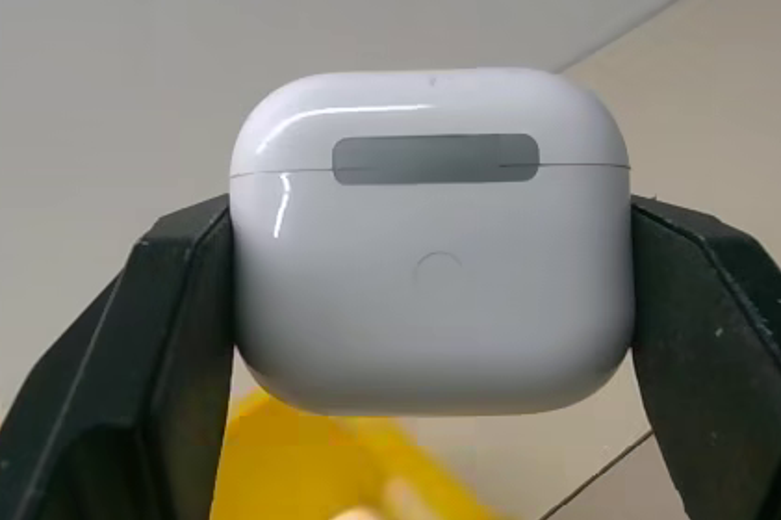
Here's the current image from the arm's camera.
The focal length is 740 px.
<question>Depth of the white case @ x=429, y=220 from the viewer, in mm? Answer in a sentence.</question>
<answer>The distance between the lens and the white case @ x=429, y=220 is 87 millimeters.</answer>
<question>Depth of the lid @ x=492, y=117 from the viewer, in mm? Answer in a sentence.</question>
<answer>The distance between the lens and the lid @ x=492, y=117 is 87 millimeters.</answer>
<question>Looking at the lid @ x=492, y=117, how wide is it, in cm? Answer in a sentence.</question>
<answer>Measured across, the lid @ x=492, y=117 comes to 1.4 centimeters.</answer>
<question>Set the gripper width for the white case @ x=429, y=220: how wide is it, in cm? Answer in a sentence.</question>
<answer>From the image, the width of the white case @ x=429, y=220 is estimated at 4.8 centimeters.</answer>
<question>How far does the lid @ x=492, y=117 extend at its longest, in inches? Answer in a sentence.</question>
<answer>The true length of the lid @ x=492, y=117, not its pixel size, is 1.8 inches.</answer>
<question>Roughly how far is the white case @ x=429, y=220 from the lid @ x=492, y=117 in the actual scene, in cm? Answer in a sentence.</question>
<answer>distance from the white case @ x=429, y=220 to the lid @ x=492, y=117 is roughly 1.4 centimeters</answer>
